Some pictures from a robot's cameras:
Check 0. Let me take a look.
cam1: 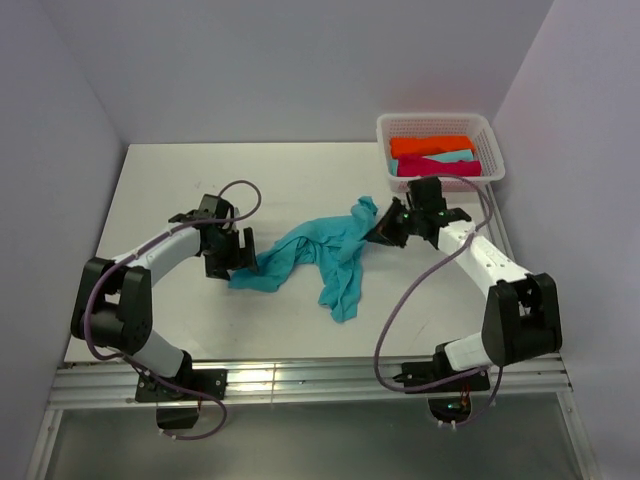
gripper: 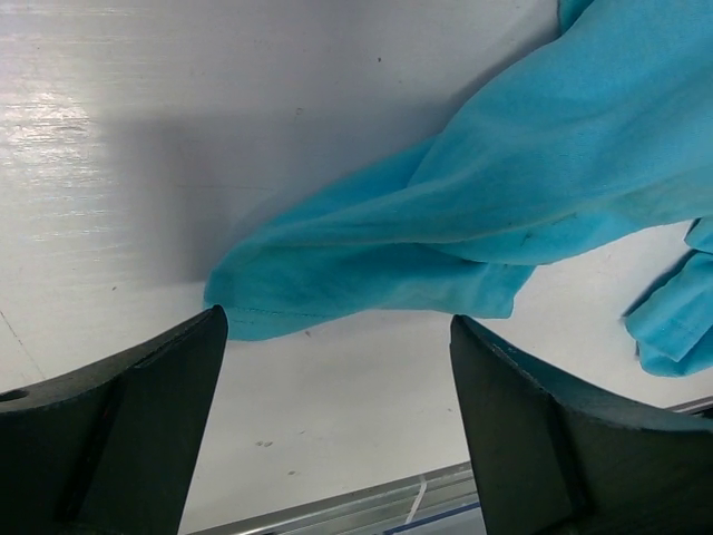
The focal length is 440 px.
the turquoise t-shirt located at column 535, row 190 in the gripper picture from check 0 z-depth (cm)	12
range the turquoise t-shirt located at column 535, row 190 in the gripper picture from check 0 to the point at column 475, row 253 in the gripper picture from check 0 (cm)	6
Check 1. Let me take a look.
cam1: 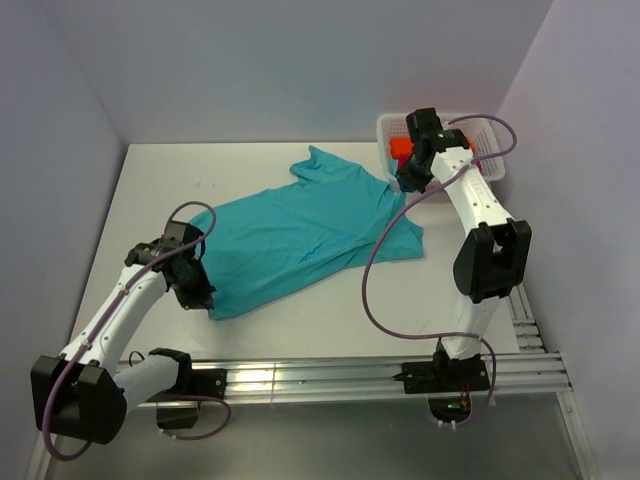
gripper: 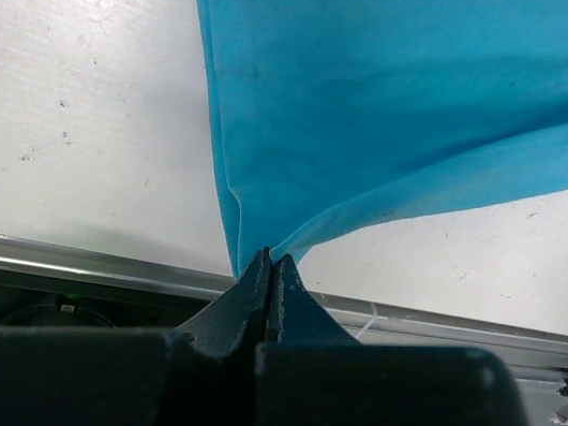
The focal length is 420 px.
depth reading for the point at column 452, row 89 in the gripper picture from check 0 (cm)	15
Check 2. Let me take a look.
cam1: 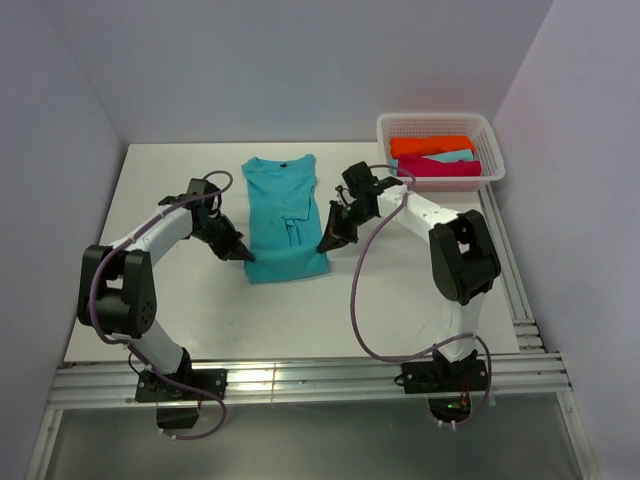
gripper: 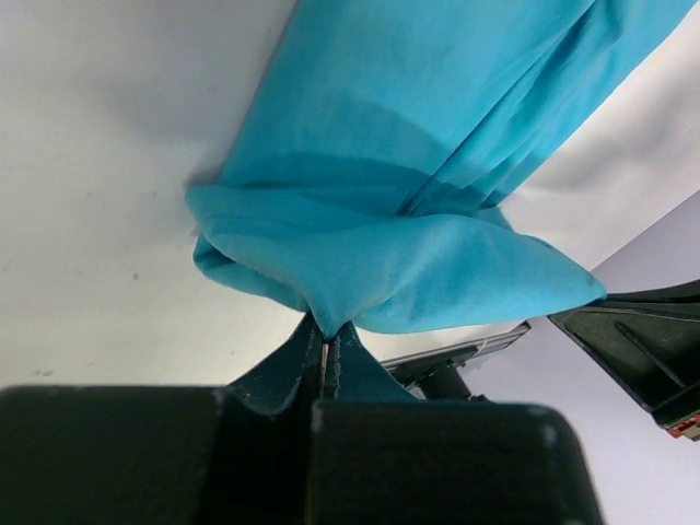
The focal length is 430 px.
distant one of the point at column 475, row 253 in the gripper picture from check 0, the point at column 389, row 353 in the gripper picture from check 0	point at column 389, row 353 in the gripper picture from check 0
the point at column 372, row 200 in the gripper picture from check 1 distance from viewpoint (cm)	23
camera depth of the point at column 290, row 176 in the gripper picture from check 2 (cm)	18
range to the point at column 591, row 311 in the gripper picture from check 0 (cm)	25
